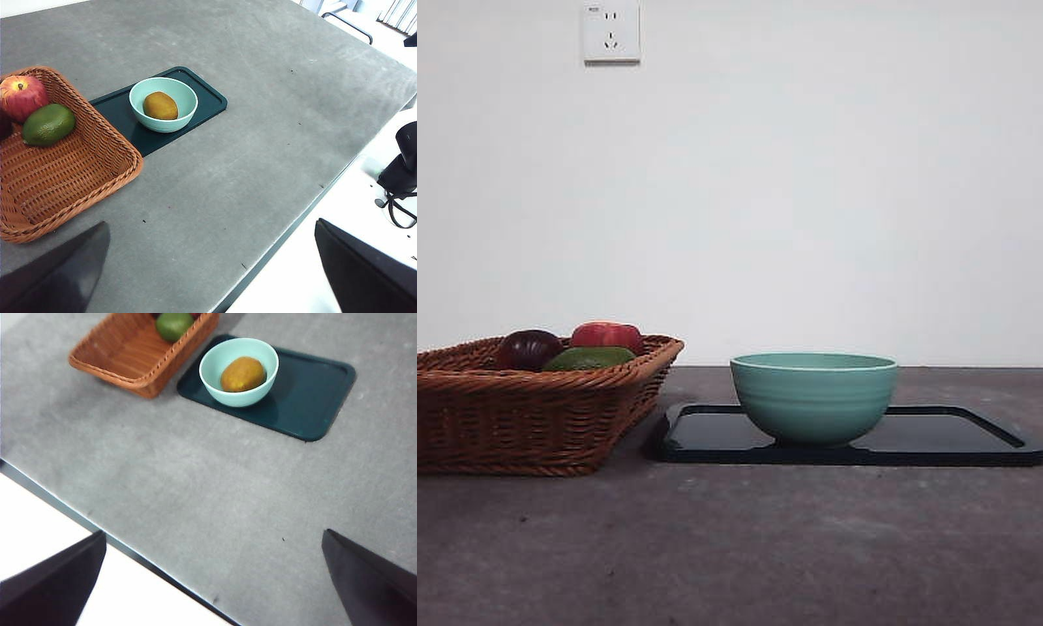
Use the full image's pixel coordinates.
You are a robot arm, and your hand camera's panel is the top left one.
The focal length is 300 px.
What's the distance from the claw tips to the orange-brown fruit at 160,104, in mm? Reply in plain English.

Straight-line range from the fingertips to the orange-brown fruit at 160,104: 433 millimeters.

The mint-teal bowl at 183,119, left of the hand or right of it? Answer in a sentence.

With the gripper as reference, the mint-teal bowl at 183,119 sits to the left.

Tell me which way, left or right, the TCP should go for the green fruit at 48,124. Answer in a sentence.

The lateral correction needed for the green fruit at 48,124 is to the left.

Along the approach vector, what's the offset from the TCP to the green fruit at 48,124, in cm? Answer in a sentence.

The approach-axis offset between the TCP and the green fruit at 48,124 is 33.1 centimeters.

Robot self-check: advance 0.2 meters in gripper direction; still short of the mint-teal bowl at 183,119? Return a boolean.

true

